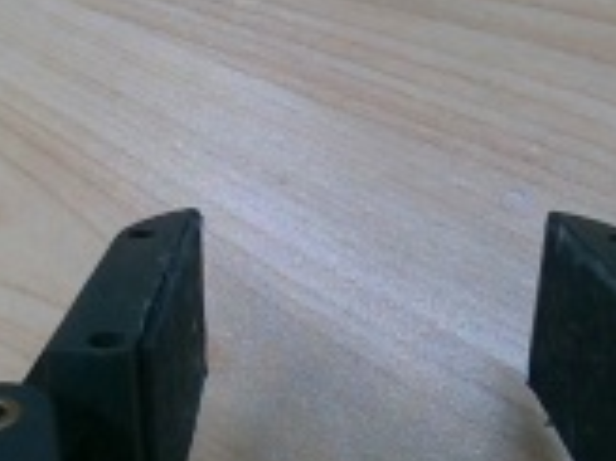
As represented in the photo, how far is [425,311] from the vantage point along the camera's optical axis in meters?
0.12

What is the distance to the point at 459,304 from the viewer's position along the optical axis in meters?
0.12

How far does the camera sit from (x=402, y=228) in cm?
13.0

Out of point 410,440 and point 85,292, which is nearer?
point 85,292

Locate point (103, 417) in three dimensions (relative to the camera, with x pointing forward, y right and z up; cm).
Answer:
(7.2, -1.8, -1.7)

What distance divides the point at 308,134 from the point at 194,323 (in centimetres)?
5.5

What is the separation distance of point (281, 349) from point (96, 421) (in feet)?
0.17

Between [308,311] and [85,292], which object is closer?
[85,292]

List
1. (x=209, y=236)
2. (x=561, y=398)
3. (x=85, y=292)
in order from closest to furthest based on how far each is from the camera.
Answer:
(x=85, y=292) → (x=561, y=398) → (x=209, y=236)

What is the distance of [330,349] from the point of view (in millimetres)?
120

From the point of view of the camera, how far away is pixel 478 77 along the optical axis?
0.479ft

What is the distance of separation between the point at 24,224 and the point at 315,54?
2.37 inches

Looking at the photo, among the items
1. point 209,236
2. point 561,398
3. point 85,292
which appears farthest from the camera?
point 209,236

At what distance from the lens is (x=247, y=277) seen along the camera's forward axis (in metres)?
0.13

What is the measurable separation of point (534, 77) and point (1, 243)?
0.10 meters

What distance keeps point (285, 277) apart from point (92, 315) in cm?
5.3

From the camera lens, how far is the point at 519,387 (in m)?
0.11

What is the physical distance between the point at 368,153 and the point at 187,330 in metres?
0.06

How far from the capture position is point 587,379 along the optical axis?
87 mm

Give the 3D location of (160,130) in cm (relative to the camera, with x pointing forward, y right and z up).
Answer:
(14.6, -2.6, 1.8)

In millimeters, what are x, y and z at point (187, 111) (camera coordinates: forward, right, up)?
(148, -22, 21)

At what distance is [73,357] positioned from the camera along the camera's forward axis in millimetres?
71

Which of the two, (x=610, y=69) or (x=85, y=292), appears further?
(x=610, y=69)
